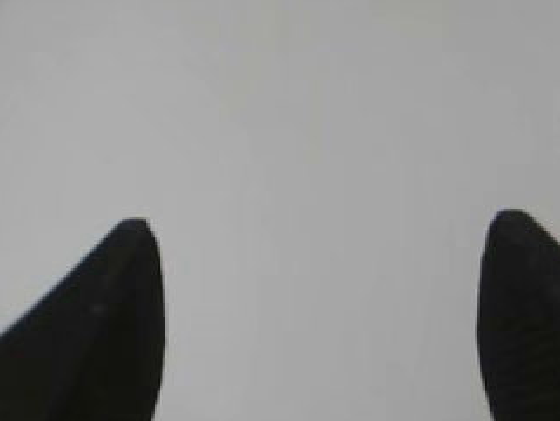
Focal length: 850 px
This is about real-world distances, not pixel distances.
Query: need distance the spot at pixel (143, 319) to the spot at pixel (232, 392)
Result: 23.3 cm
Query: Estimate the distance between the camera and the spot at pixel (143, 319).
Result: 11.1 cm
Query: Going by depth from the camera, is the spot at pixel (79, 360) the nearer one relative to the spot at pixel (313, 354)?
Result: Yep
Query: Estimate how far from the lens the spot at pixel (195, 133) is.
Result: 40.2 cm
